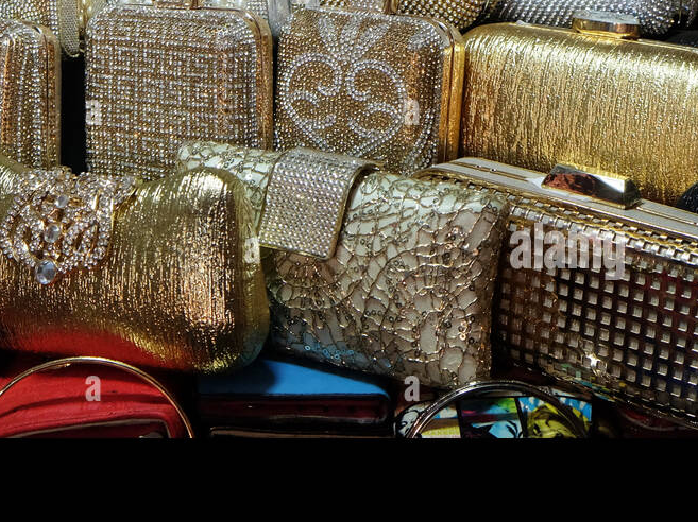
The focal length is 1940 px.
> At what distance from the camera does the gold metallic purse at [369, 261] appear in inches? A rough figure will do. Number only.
34
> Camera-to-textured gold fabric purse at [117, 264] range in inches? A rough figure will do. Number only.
35
